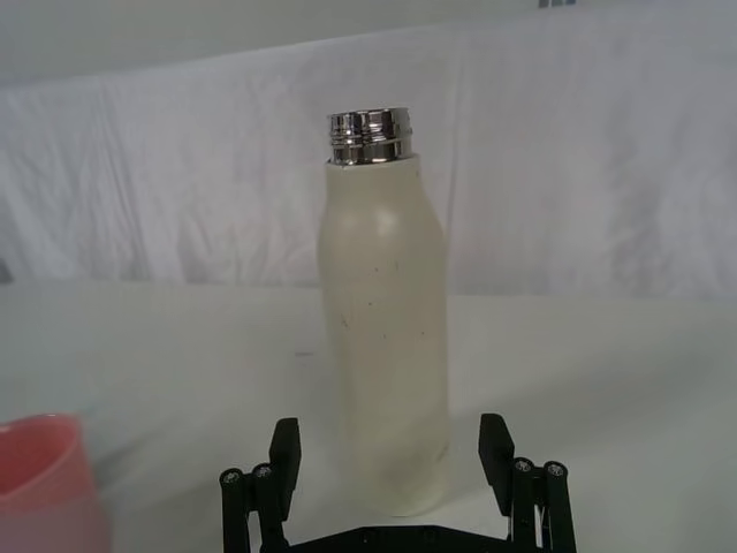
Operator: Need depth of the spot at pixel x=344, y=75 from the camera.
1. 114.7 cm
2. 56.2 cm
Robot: 2
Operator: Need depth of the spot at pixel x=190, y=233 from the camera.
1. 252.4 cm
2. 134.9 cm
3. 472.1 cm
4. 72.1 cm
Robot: 4
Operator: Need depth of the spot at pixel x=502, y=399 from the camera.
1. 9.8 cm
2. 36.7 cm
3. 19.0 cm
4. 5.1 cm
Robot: 2
